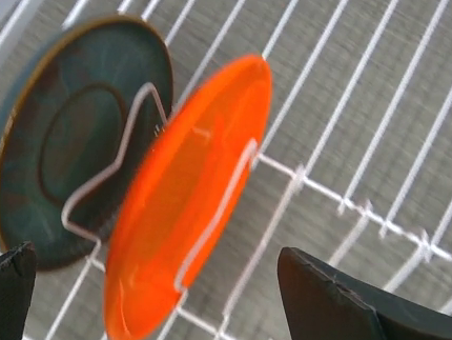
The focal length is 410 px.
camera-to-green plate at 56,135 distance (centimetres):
18.5
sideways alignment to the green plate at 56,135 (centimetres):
4.7 to the left
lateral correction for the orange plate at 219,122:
right
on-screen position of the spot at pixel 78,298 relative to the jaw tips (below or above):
below
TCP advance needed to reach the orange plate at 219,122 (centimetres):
7.8
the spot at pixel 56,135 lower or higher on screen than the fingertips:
higher
